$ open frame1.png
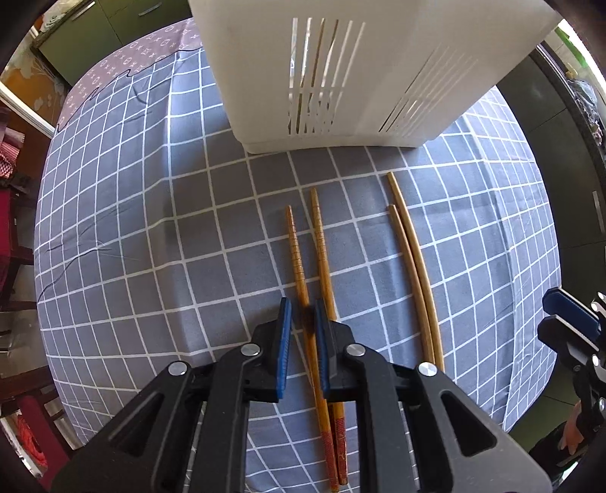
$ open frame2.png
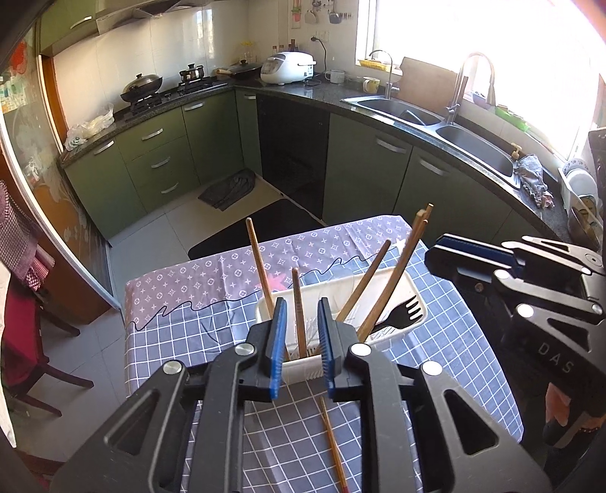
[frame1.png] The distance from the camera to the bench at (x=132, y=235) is 13cm.
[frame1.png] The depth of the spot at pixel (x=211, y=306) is 13cm.
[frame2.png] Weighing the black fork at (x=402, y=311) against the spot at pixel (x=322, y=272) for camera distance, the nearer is the black fork at (x=402, y=311).
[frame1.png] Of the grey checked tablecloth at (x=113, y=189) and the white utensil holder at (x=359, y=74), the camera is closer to the white utensil holder.
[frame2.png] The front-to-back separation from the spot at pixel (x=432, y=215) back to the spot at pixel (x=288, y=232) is 66cm.
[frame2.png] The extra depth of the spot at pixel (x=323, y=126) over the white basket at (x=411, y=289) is 76cm.
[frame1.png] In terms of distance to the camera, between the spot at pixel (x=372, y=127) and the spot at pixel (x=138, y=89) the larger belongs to the spot at pixel (x=138, y=89).
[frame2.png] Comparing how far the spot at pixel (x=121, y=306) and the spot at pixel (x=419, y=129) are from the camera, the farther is the spot at pixel (x=121, y=306).
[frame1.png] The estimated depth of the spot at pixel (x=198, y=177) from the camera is 13cm.
